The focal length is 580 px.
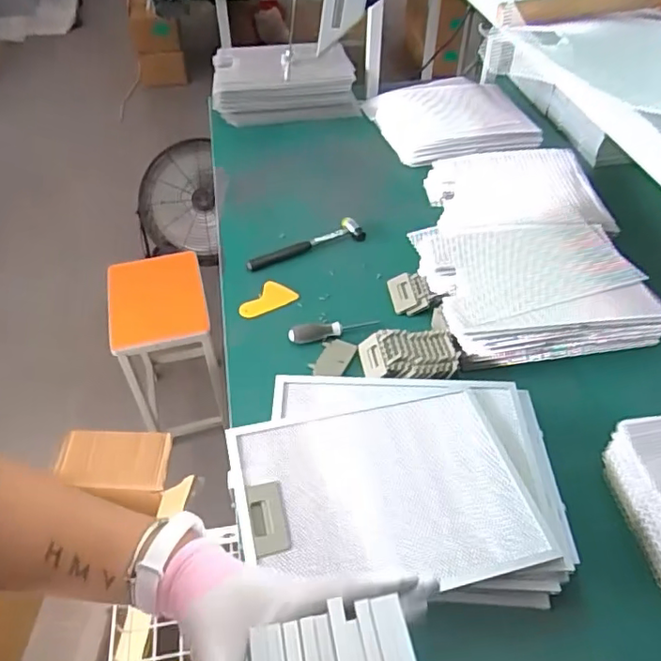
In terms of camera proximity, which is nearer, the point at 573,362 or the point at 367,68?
the point at 573,362

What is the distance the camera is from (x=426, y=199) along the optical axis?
4.071ft

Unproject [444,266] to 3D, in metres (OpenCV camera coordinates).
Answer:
(0.203, -0.114, 1.026)

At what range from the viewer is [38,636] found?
3.752ft

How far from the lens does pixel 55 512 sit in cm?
40.8

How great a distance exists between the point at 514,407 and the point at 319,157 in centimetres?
90.2

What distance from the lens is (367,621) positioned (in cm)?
35.0

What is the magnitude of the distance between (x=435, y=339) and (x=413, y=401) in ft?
0.524

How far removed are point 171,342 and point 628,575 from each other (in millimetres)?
1024

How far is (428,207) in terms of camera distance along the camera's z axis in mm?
1227

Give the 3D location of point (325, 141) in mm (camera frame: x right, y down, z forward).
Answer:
(-13, -477, 1455)

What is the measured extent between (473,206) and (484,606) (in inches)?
29.65

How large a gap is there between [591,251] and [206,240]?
148.2 centimetres

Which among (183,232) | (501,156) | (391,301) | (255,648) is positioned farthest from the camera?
(183,232)

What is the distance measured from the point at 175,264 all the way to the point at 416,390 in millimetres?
1003

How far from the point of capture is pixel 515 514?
654 mm

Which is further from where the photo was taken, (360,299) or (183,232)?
(183,232)

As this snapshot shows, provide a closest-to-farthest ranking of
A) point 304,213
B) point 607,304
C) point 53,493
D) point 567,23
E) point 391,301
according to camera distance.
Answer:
point 53,493 < point 567,23 < point 607,304 < point 391,301 < point 304,213

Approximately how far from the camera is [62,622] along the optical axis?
1162 millimetres

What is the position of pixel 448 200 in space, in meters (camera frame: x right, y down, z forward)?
(0.243, -0.268, 1.190)

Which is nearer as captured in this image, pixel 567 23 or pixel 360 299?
pixel 567 23

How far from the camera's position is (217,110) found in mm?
1473

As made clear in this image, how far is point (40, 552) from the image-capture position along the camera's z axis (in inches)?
15.54
